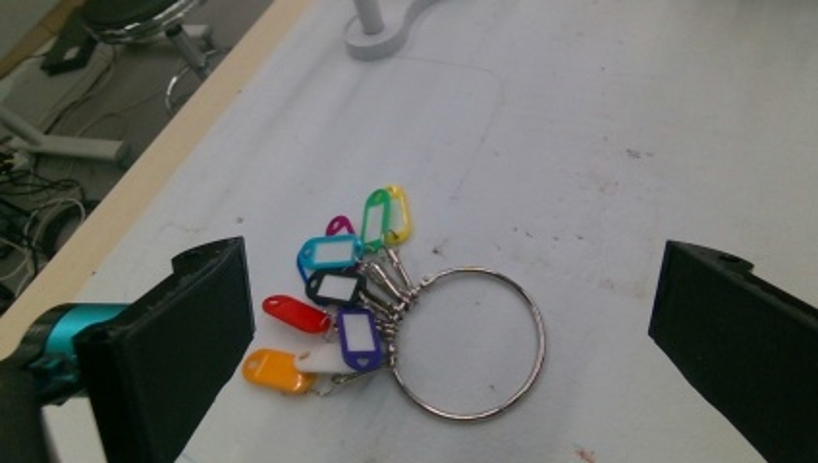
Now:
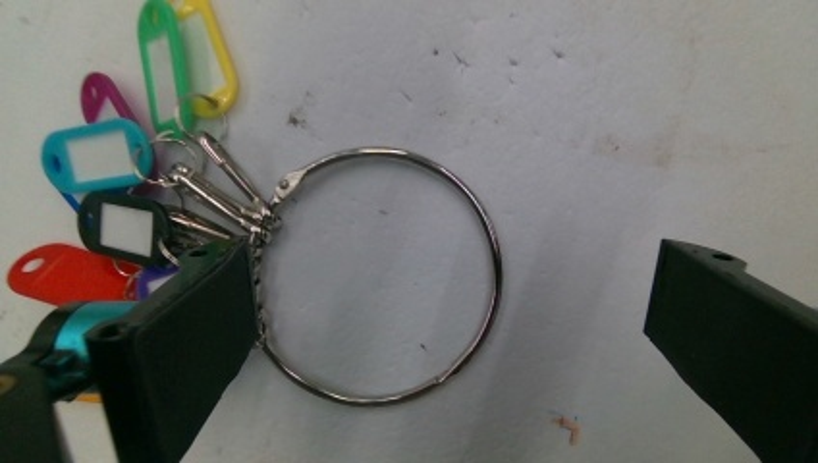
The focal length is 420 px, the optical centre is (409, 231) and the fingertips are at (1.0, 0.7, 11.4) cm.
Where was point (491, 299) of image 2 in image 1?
[537, 360]
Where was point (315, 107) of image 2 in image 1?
[448, 246]
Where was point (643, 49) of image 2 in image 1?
[624, 240]
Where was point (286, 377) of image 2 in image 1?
[401, 395]
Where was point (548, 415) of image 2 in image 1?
[573, 447]
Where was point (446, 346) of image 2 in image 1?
[506, 388]
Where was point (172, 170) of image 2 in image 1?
[369, 263]
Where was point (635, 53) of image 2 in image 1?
[620, 241]
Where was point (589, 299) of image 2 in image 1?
[599, 369]
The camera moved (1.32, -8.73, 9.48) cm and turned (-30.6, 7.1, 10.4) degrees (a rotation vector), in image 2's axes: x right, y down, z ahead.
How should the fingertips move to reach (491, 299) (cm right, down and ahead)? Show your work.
In image 1: (537, 360)
Lens distortion: small
With the camera's turn undone = (537, 360) rotated by (30.6, -7.1, -10.4) degrees = (481, 111)
Disparity in y = 111 − 299 = -188 px
Pixels from centre = 111 − 231 = -120 px
Depth = (focal length × move down − pixels from centre × move ahead) / disparity = (420 × (-8.73) − (-120) × 9.48) / (-188) = (-3666.6 − (-1137.6)) / (-188) = -2529 / (-188) = 13.5 cm
Right of the camera = (x − centre x) × depth / focal length = (491 − 409) × 13.5 / 420 = 2.6 cm
Down from the camera = (y − centre y) × depth / focal length = (299 − 231) × 13.5 / 420 = 2.2 cm
From the fingertips = (right, down, depth) − fingertips = (2.6, 2.2, 13.5) − (1.0, 0.7, 11.4) = (1.6, 1.5, 2.1) cm
Between the fingers? no
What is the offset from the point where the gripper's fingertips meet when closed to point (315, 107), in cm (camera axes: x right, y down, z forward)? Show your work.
In image 1: (448, 246)
Lens distortion: small
With the camera's turn undone = (448, 246) rotated by (30.6, -7.1, -10.4) degrees = (376, 0)
Disparity in y = 0 − 107 = -107 px
Pixels from centre = 0 − 231 = -231 px
Depth = (focal length × move down − pixels from centre × move ahead) / disparity = (420 × (-8.73) − (-231) × 9.48) / (-107) = (-3666.6 − (-2189.88)) / (-107) = -1476.72 / (-107) = 13.8 cm
Right of the camera = (x − centre x) × depth / focal length = (315 − 409) × 13.8 / 420 = -3.1 cm
Down from the camera = (y − centre y) × depth / focal length = (107 − 231) × 13.8 / 420 = -4.1 cm
From the fingertips = (right, down, depth) − fingertips = (-3.1, -4.1, 13.8) − (1.0, 0.7, 11.4) = (-4.1, -4.8, 2.4) cm
Between the fingers? no
